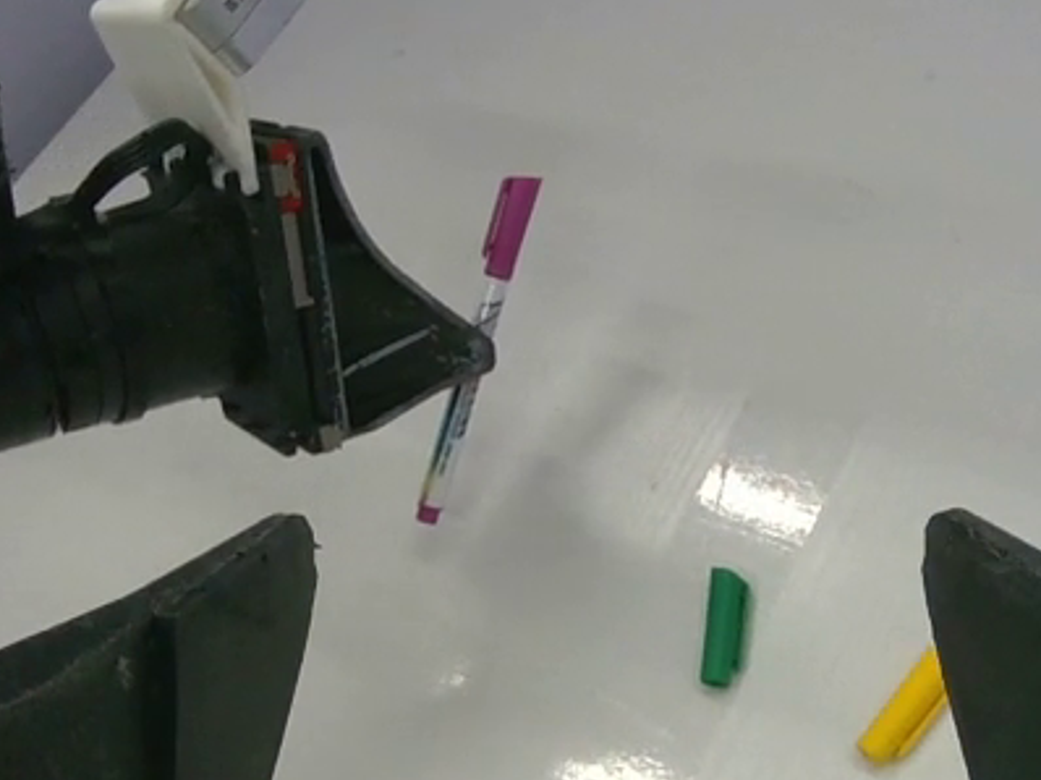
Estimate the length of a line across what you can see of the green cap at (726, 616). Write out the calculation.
Physical size ≈ 4.0 cm
Edges: (720, 687), (731, 573)
Size in pixels = √((731 - 720)² + (687 - 573)²) = 115 px
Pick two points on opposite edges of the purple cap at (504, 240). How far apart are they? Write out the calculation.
Physical size ≈ 3.8 cm
Edges: (494, 275), (522, 180)
Size in pixels = √((522 - 494)² + (275 - 180)²) = 99 px
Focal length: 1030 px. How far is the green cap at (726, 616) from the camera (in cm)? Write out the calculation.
Depth = focal length · physical size / size in pixels = 1030 · 4.0 / 115 = 35.8 cm
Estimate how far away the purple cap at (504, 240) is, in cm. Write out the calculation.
Depth = focal length · physical size / size in pixels = 1030 · 3.8 / 99 = 39.5 cm
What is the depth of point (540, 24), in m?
0.575
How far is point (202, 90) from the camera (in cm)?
27.0
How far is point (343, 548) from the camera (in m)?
0.442
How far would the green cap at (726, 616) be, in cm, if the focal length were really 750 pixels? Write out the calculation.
Depth = focal length · physical size / size in pixels = 750 · 4.0 / 115 = 26.1 cm
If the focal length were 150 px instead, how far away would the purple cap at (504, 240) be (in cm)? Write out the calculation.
Depth = focal length · physical size / size in pixels = 150 · 3.8 / 99 = 5.8 cm
